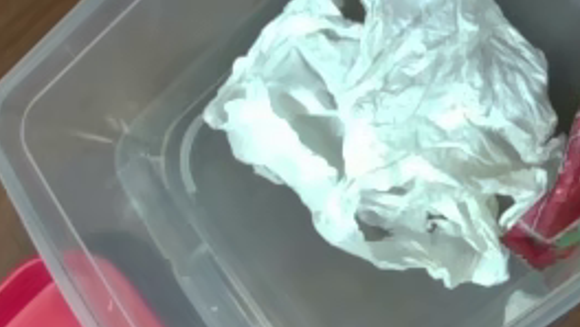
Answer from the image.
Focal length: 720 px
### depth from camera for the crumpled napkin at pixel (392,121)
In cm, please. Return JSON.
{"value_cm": 29.0}

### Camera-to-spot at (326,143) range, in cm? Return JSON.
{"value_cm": 31.4}

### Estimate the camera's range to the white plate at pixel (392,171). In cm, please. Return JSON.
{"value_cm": null}

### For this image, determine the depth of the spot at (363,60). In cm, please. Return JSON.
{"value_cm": 29.7}

